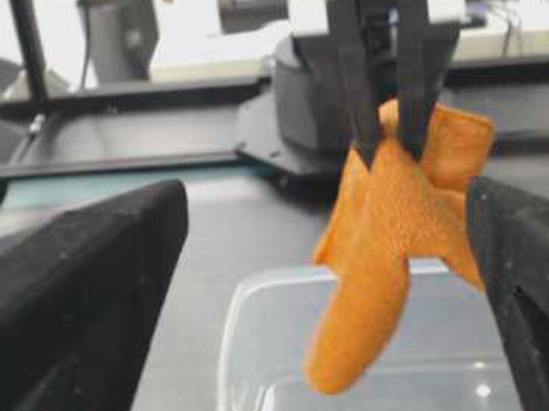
Estimate how far point [511, 176] lies from point [176, 228] in the physical scene. Report lengths in cm. Tell me briefly. Answer: In the real scene, point [176, 228] and point [511, 176] are separated by 63.3 centimeters, point to point.
When you look at this photo, can you tell me which of the two, point [176, 228] or point [67, 76], is positioned farther away from the camera that took it? Tell me briefly. Answer: Of point [176, 228] and point [67, 76], the camera is farther from point [67, 76].
Looking at this photo, what's the depth of point [389, 182] (cm)? Tell me briefly. Answer: Measured from the camera, point [389, 182] is 38.0 centimeters away.
Out of point [494, 267] and point [357, 390], which is closer in? Tell me briefly. Answer: Weighing point [494, 267] against point [357, 390] for camera distance, the nearer is point [494, 267].
Is point [161, 245] nearer to the point the photo was taken from than point [511, 176]? Write 1 for yes and 0 for no. Answer: 1
how far between point [357, 390] and point [161, 245]
Report lengths in cm. Tell me briefly. Answer: distance from point [357, 390] to point [161, 245] is roughly 44.1 centimeters
What's the spatial distance between point [494, 267] and point [67, 76] (cm)? Tell me briefly. Answer: The straight-line distance between point [494, 267] and point [67, 76] is 89.5 centimeters.
